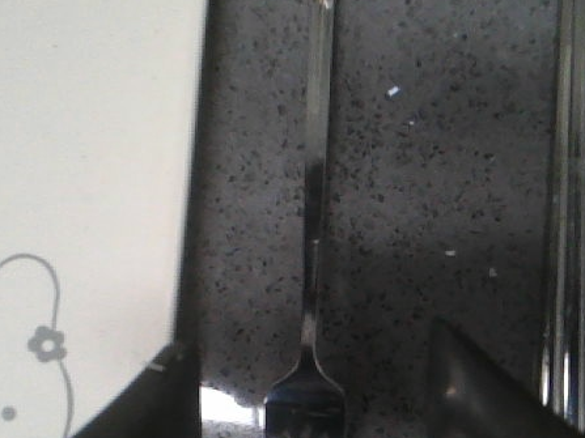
how far between the spot at pixel (79, 408) and the spot at pixel (355, 313)
Answer in millimeters. Say it as you would aloud. Ninety millimetres.
Tell me if the spot at pixel (143, 373) is nearer to the camera than 50 millimetres. (Y/N) N.
Is the spot at pixel (473, 94) less than 400 millimetres out from the lens? (Y/N) Y.
So how far away from us is the spot at pixel (500, 179) in this picture (millimeters)? Say it as you would aloud. Two hundred four millimetres.
What distance separates the spot at pixel (500, 179) from the spot at pixel (143, 373) (millimeters)? Say it as you would aloud. One hundred forty-one millimetres.
Could you tell me how far apart the spot at pixel (473, 94) and the spot at pixel (378, 207) really are (millimeters)? Say it as you would aloud. Forty-seven millimetres.
i need the depth for the spot at pixel (355, 313)
Answer in millimeters. Say it as you would aloud. Two hundred two millimetres.
Can you tell if the spot at pixel (378, 207) is more than 480 millimetres away from the camera? (Y/N) N.
